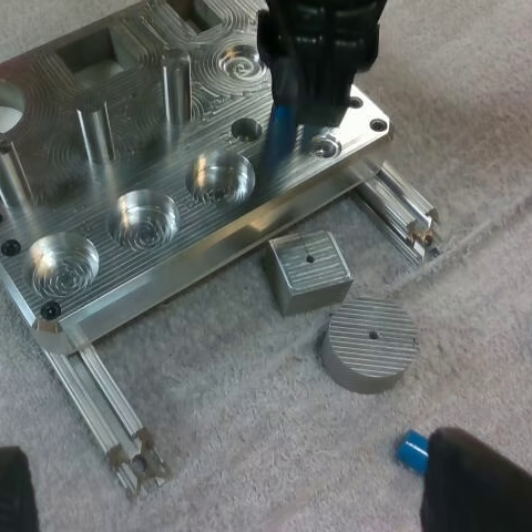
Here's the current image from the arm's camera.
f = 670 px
- Where would the round ribbed metal disc land, top or bottom, once the image is given a quarter-turn clockwise?
A: top B: bottom
- B
- Which way should the camera pan to push the round ribbed metal disc further from the centre of the view, right or left?
A: right B: left
- B
- If a printed copy of the photo were rotated by 180 degrees twice, where would the blue cylinder at (412, 453) be, left or right?
A: left B: right
- B
- If you slide a card upward over the picture from the bottom, which of the blue cylinder at (412, 453) or the round ribbed metal disc disappears sooner?
A: the round ribbed metal disc B: the blue cylinder
- B
- To drag a selection box from the center of the blue cylinder at (412, 453) to the center of the small square metal block at (308, 274) in top-origin pixel coordinates, would the y displacement be positive or negative?
A: positive B: negative
- B
